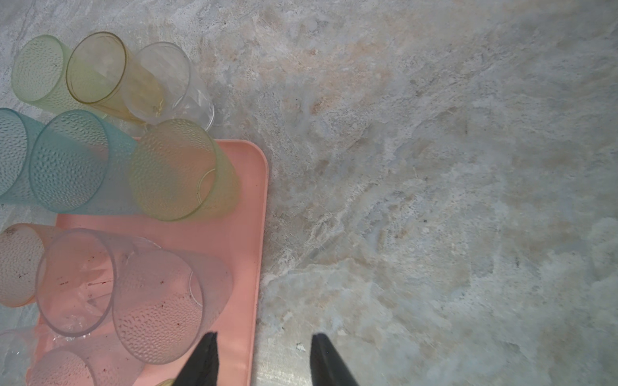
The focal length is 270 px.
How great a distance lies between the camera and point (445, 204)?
0.919 feet

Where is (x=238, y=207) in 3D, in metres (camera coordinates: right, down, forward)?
(-0.080, 0.015, 0.287)

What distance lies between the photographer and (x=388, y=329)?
0.267m

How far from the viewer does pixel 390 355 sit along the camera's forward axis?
10.36 inches

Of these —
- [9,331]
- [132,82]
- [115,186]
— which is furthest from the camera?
[9,331]

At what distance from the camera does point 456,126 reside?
29.0 centimetres

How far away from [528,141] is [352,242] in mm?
181

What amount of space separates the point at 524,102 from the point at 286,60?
0.776 feet

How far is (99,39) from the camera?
0.250m

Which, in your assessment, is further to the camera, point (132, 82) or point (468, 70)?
point (468, 70)

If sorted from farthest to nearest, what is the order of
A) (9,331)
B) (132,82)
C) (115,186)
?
(9,331) > (132,82) > (115,186)

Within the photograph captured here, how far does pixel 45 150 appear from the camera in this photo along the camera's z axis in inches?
7.42

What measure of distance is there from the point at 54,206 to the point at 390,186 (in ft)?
0.974

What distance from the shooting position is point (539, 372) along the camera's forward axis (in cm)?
25.7

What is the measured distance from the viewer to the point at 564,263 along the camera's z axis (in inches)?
10.54

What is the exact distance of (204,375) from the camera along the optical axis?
2.77 inches

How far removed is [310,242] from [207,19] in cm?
29.3

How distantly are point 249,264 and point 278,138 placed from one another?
0.133 metres

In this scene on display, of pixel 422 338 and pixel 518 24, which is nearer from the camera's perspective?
pixel 422 338

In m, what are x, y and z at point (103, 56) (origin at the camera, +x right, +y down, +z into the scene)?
(-0.222, -0.139, 0.258)

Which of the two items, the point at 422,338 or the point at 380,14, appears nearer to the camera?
the point at 422,338

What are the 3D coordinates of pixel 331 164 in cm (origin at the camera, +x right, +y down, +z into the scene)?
(2.0, -2.8, 29.2)

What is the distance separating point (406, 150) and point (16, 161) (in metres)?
0.355
